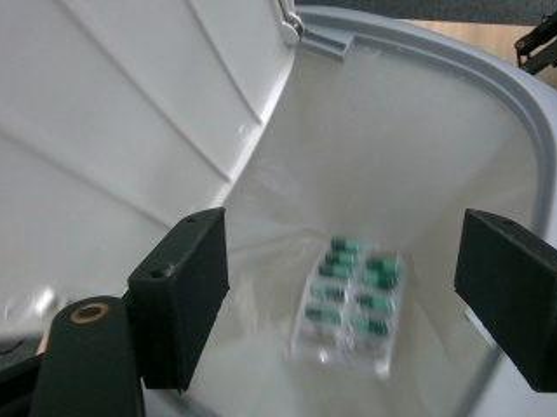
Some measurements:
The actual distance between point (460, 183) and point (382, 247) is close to 7.0 cm.
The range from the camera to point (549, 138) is 13.4 cm.
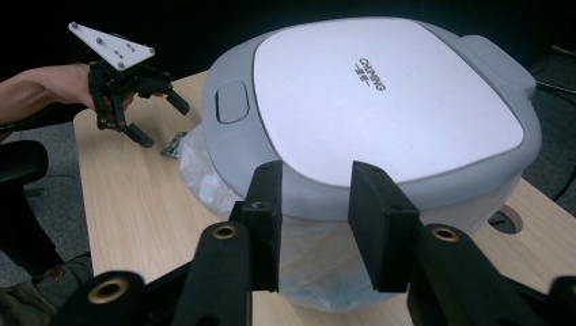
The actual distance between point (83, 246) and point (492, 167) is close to 130.4 cm.
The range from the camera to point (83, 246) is 108.4 cm.
